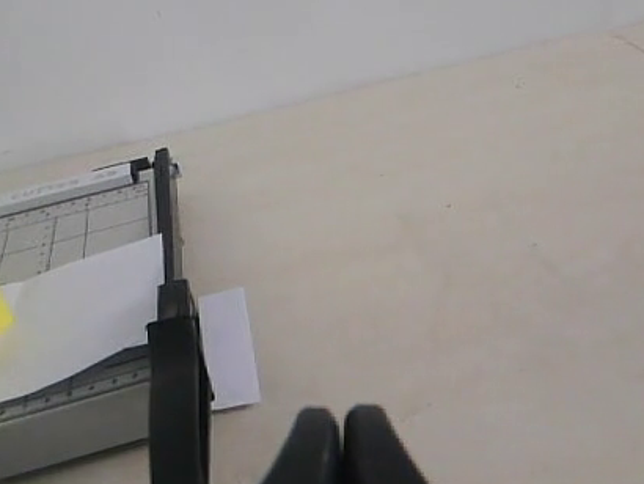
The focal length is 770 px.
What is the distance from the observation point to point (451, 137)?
1.915 ft

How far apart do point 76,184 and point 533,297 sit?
0.31 m

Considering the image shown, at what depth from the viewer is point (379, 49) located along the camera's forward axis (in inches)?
26.29

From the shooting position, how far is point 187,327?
13.58 inches

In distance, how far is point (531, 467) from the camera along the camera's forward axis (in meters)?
0.33

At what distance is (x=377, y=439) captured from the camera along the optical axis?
0.342 ft

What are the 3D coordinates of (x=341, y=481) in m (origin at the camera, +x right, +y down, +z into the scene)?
(0.002, 0.030, 0.097)

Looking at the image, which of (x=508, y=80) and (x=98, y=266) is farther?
(x=508, y=80)

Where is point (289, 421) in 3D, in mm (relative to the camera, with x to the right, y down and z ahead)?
(-16, 88, 379)

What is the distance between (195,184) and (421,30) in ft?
0.78

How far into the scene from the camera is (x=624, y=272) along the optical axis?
0.42m

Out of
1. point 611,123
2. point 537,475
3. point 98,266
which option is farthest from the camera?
point 611,123

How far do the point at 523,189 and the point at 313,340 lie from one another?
0.605 ft

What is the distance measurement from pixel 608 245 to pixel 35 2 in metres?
0.45

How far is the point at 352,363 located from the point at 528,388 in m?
0.09

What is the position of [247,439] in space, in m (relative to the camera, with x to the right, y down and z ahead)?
(-0.036, 0.095, 0.374)

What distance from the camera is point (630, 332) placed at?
1.268ft

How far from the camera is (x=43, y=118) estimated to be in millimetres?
655

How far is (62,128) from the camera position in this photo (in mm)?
662

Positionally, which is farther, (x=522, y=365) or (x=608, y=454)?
(x=522, y=365)

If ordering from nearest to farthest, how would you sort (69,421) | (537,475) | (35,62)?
(537,475)
(69,421)
(35,62)

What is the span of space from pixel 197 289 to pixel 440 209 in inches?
6.50
